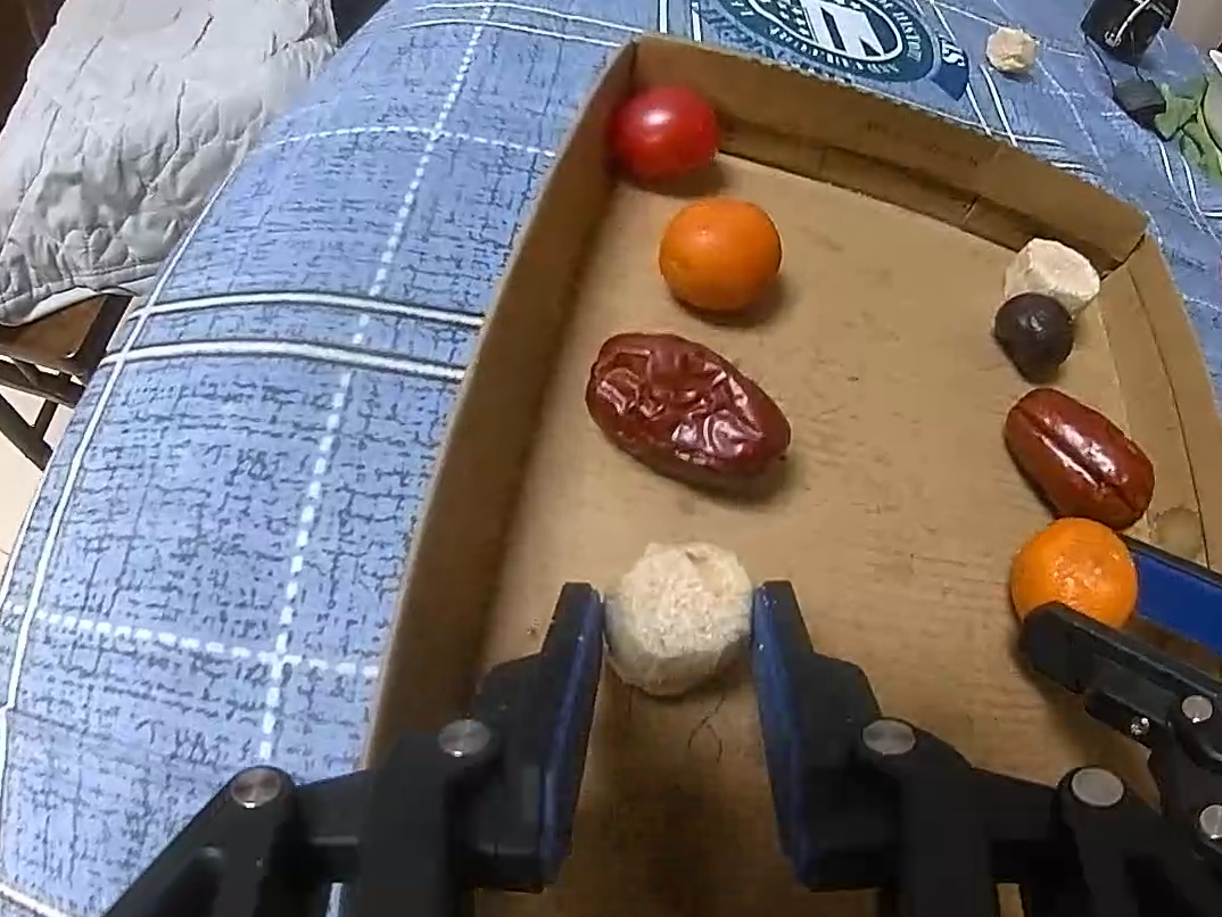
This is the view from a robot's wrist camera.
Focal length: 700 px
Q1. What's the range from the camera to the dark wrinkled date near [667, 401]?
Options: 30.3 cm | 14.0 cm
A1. 14.0 cm

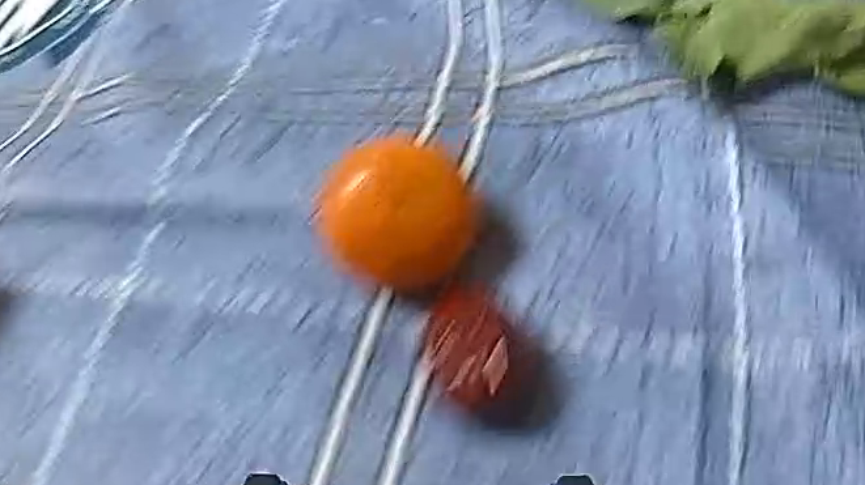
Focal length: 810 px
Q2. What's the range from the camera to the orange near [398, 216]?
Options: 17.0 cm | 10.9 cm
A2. 17.0 cm

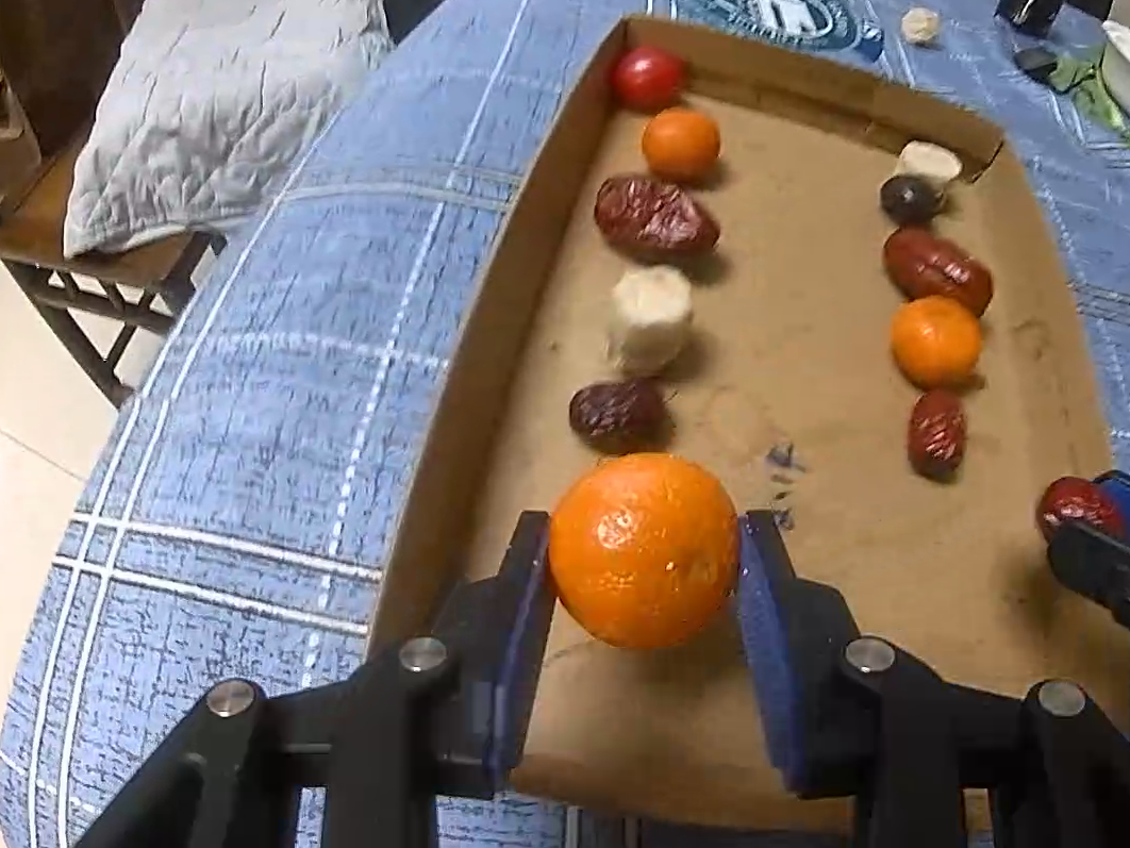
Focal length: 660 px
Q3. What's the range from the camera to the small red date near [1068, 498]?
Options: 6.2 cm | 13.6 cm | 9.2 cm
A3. 13.6 cm

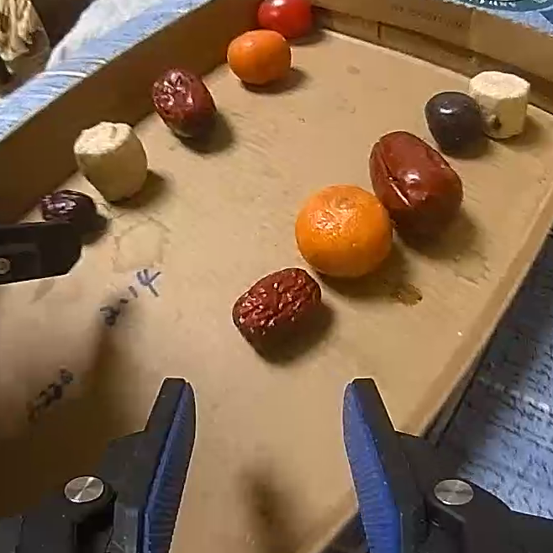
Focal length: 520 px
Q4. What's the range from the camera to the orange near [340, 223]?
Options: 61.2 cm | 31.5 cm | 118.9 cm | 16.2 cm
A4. 16.2 cm

